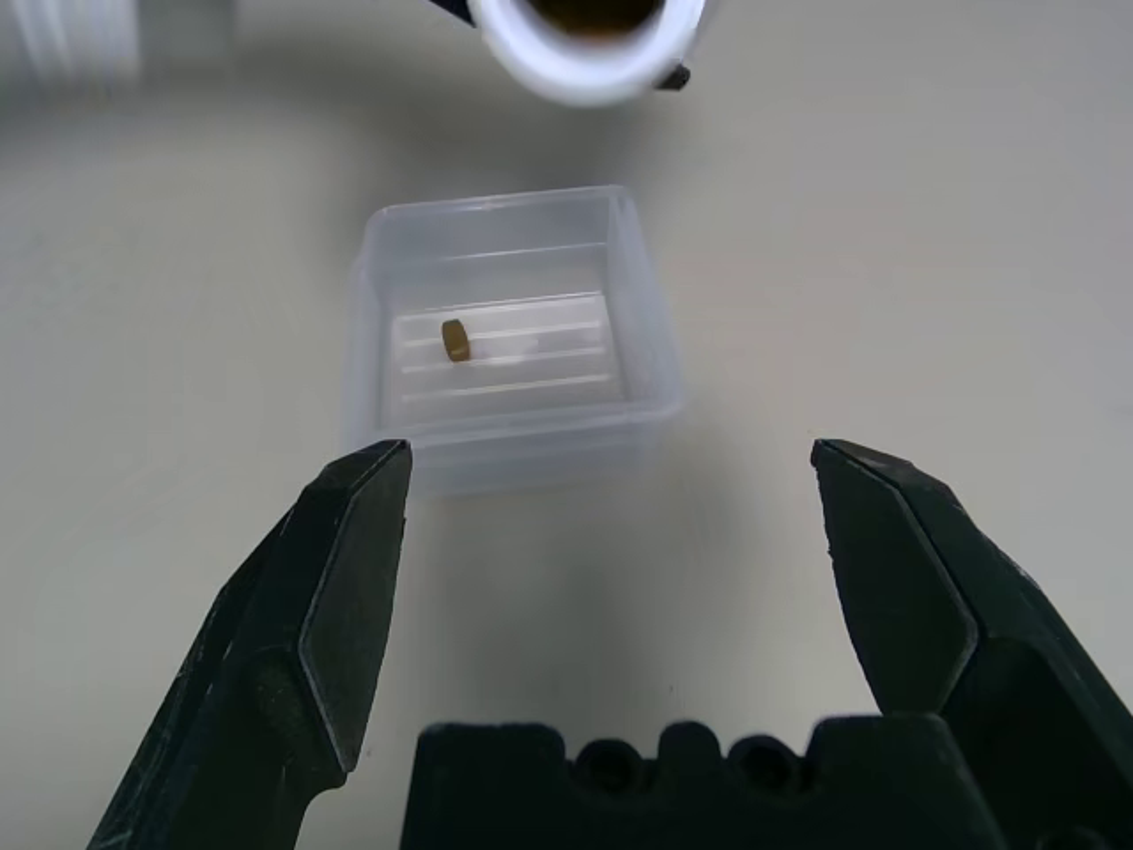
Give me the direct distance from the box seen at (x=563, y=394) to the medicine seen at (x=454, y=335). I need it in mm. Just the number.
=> 47
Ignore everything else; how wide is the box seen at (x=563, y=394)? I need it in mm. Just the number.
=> 120
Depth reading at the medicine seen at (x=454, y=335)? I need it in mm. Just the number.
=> 260
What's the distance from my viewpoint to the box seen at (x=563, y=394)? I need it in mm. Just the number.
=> 254
